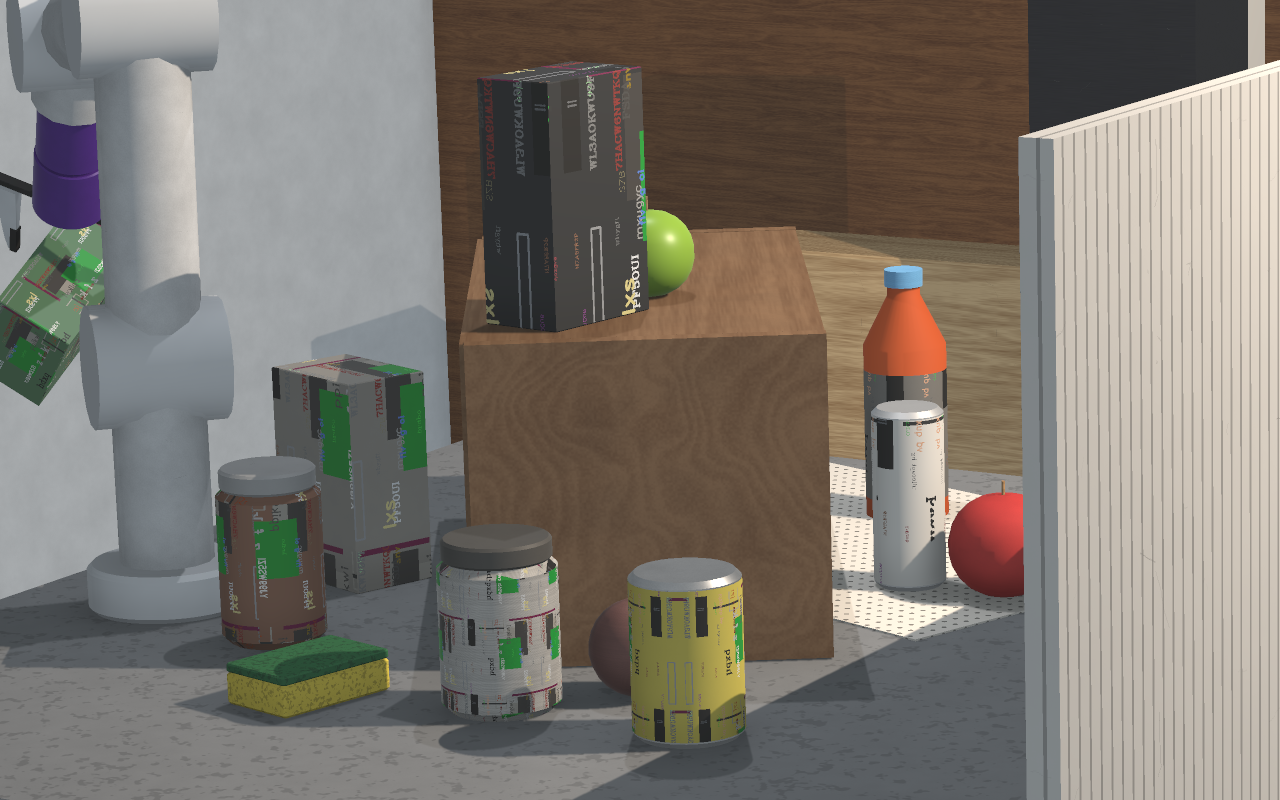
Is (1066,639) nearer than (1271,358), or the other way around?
(1066,639)

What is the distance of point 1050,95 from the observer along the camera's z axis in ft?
13.971

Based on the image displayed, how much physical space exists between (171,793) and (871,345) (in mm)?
838

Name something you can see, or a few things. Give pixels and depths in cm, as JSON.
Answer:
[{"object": "can", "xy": [686, 652], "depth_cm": 259.1}, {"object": "box", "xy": [563, 195], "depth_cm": 278.6}]

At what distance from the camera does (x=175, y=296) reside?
2935 millimetres

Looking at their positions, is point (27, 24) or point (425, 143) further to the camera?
point (425, 143)

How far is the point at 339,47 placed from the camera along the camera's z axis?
20.820 feet

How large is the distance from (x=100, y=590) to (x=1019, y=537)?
2.199 feet

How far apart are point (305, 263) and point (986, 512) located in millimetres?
3510

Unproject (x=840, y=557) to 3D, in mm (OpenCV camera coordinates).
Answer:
(152, 119, 3084)

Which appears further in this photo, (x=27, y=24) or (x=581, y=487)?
(x=27, y=24)

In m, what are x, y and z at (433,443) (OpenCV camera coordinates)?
(-0.336, 0.071, 6.619)

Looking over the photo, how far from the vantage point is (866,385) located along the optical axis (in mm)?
3189

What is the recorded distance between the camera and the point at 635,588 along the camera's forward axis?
2.601 metres

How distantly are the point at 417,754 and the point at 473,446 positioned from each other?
9.99 inches

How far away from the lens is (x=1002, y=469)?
4.551 meters

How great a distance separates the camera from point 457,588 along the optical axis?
2667 mm

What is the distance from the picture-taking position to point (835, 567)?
305.4cm
